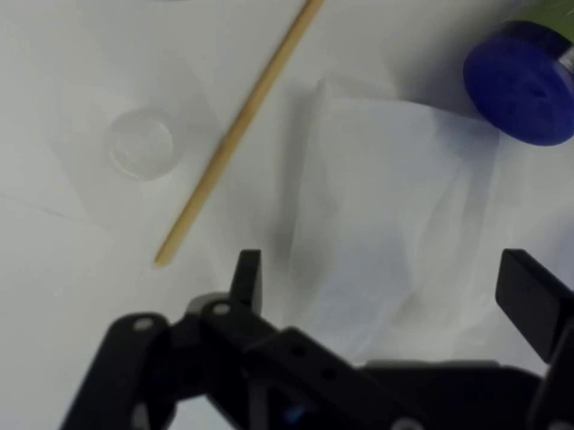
> Tell me if pixel (196, 164) is nearer to the camera than 0.1 m. Reply YES or NO.
NO
> distance camera pixel (301, 126)
Answer in a sentence.
The depth is 0.183 m.
> What is the distance between the camera and pixel (183, 171)? Tell me briefly.
Estimated at 0.176 m.
> Report the point-to-point distance between pixel (167, 39) and pixel (183, 171). Tell me briefly.
Best guess: 0.050 m.
> Let me check the distance from pixel (301, 126) to pixel (429, 232). Tell me briefly.
Close to 0.080 m.
> How much distance separates the camera from pixel (324, 95)? Tell me briefly.
Roughly 0.183 m.
> please estimate depth for pixel (155, 302)
Answer in a sentence.
I'd say 0.184 m.
> Along the viewing direction, how far away is pixel (429, 232)? Tell me briefly.
Roughly 0.207 m.
